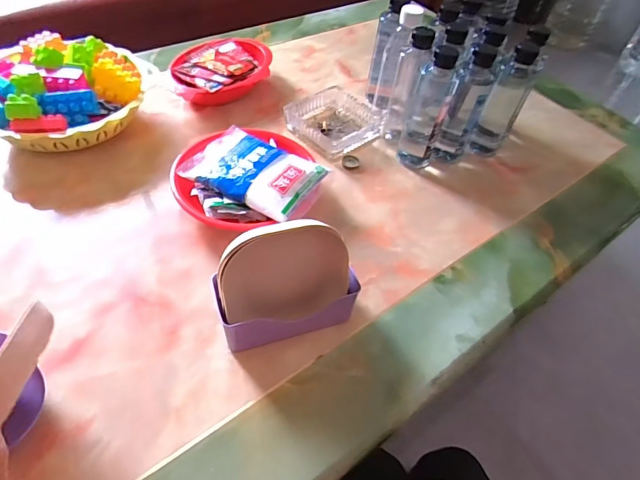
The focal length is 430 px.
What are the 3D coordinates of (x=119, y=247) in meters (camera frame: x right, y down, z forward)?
(-0.245, 0.010, 0.524)

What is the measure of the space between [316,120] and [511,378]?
0.787 m

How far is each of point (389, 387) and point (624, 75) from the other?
6.513 feet

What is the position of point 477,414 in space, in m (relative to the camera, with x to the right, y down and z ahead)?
(0.371, 0.411, 1.003)

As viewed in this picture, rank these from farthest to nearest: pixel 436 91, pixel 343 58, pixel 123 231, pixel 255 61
pixel 343 58, pixel 255 61, pixel 436 91, pixel 123 231

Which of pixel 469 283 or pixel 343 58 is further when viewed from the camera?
pixel 343 58

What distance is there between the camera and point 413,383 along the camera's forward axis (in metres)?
0.447

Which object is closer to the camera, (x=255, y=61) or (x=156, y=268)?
(x=156, y=268)

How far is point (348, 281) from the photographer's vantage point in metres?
0.455

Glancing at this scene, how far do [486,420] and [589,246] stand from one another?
0.569 m

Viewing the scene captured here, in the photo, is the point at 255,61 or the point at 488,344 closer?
the point at 488,344

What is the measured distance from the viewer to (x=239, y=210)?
52.8 centimetres

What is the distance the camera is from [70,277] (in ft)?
1.606

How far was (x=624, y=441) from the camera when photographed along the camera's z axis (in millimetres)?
913

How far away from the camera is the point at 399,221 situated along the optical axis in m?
0.580

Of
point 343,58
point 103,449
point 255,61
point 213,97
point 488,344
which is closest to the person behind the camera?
point 103,449

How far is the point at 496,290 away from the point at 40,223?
22.60 inches

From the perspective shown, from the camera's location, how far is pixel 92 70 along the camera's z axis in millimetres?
595

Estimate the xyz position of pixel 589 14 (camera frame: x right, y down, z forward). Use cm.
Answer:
(118.5, -99.1, 187.7)

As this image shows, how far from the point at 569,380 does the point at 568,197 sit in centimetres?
53.1

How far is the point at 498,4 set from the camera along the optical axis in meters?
1.956

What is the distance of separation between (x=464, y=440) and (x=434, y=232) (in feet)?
2.197

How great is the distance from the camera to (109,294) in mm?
481
